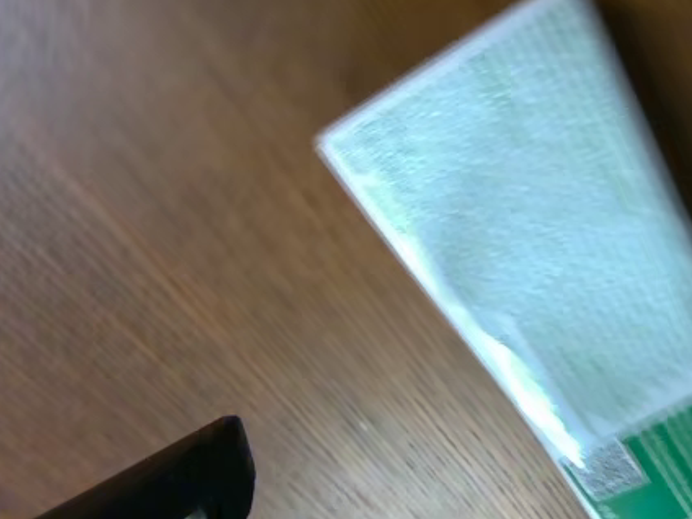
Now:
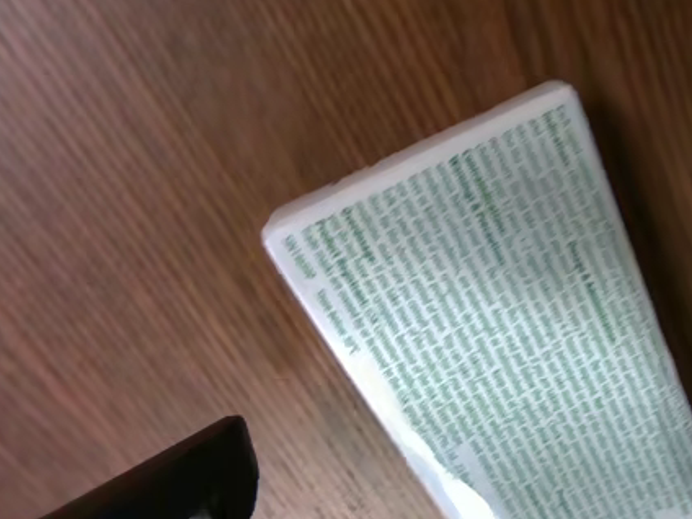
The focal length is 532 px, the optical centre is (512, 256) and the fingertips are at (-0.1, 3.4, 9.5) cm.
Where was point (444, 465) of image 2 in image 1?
[487, 331]
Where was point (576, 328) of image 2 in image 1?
[598, 205]
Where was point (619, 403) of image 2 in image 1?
[641, 272]
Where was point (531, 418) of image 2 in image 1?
[559, 288]
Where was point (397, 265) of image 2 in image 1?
[436, 157]
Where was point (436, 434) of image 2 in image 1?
[476, 304]
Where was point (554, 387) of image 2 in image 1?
[579, 259]
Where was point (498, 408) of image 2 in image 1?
[530, 280]
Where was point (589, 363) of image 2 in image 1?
[612, 235]
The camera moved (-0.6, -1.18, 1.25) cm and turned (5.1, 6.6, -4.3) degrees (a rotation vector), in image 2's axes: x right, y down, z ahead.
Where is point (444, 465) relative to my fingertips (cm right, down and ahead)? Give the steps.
In image 1: (487, 331)
Lens distortion: small
Without the rotation = (487, 331) rotated by (-5.1, -6.6, 4.3) degrees = (416, 377)
Disparity in y = 377 - 465 = -88 px
Pixels from centre = 377 - 256 = 121 px
Depth = (focal length · move down - pixels from centre · move ahead) / disparity = (532 · (-1.18) - 121 · 1.25) / (-88) = (-627.76 - 151.25) / (-88) = -779.01 / (-88) = 8.9 cm
Right of the camera = (x - centre x) · depth / focal length = (444 - 512) · 8.9 / 532 = -1.1 cm
Down from the camera = (y - centre y) · depth / focal length = (465 - 256) · 8.9 / 532 = 3.5 cm
Offset = (right, down, depth) - fingertips = (-1.1, 3.5, 8.9) - (-0.1, 3.4, 9.5) = (-1.0, 0.1, -0.6) cm
Is that point where the fingertips would close? yes
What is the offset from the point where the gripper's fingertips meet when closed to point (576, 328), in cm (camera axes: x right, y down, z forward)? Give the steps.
In image 1: (598, 205)
Lens distortion: small
Without the rotation = (598, 205) rotated by (-5.1, -6.6, 4.3) degrees = (538, 257)
Disparity in y = 257 - 328 = -71 px
Pixels from centre = 257 - 256 = 1 px
Depth = (focal length · move down - pixels from centre · move ahead) / disparity = (532 · (-1.18) - 1 · 1.25) / (-71) = (-627.76 - 1.25) / (-71) = -629.01 / (-71) = 8.9 cm
Right of the camera = (x - centre x) · depth / focal length = (576 - 512) · 8.9 / 532 = 1.1 cm
Down from the camera = (y - centre y) · depth / focal length = (328 - 256) · 8.9 / 532 = 1.2 cm
Offset = (right, down, depth) - fingertips = (1.1, 1.2, 8.9) - (-0.1, 3.4, 9.5) = (1.2, -2.2, -0.6) cm
Is that point where the fingertips would close? no
